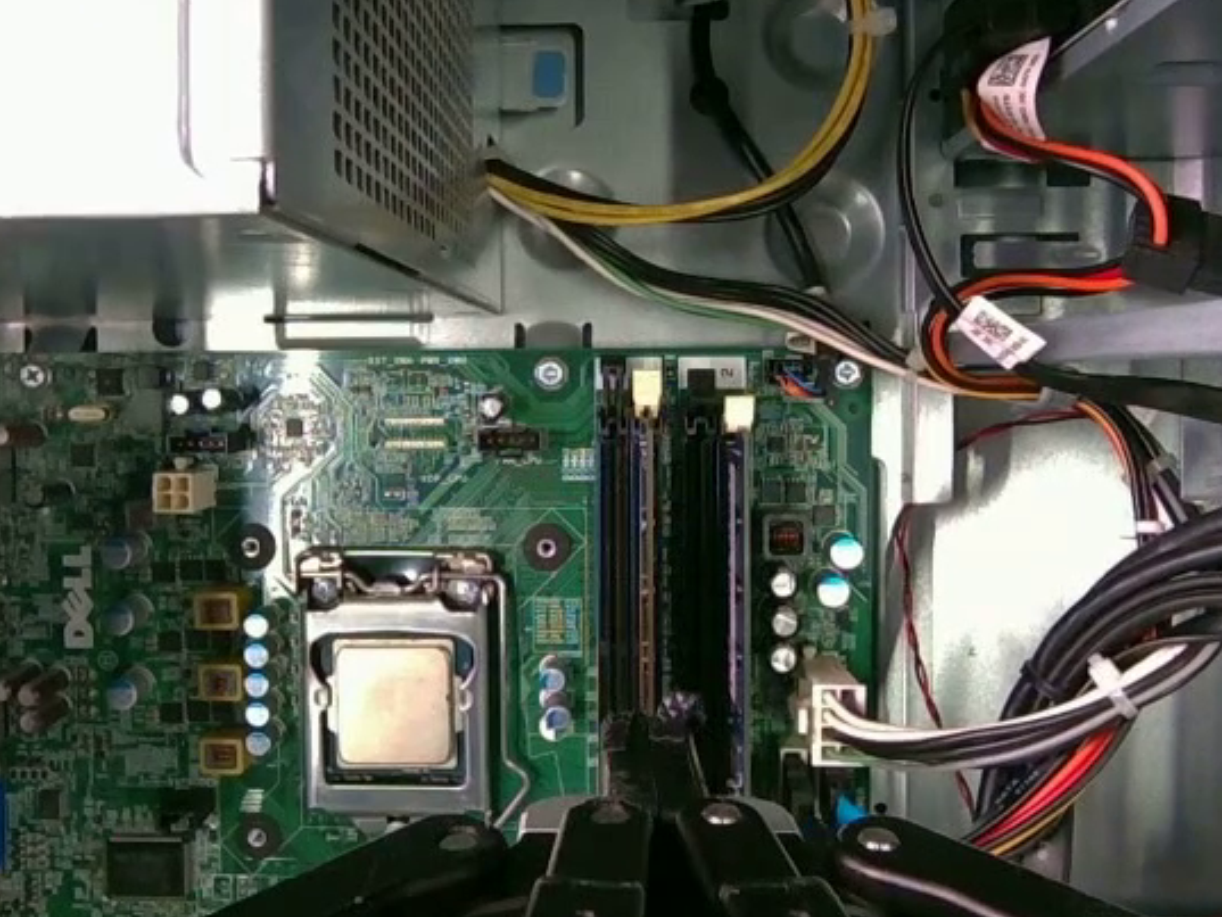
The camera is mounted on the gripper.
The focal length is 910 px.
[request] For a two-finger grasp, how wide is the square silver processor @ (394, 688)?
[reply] roughly 3.0 cm
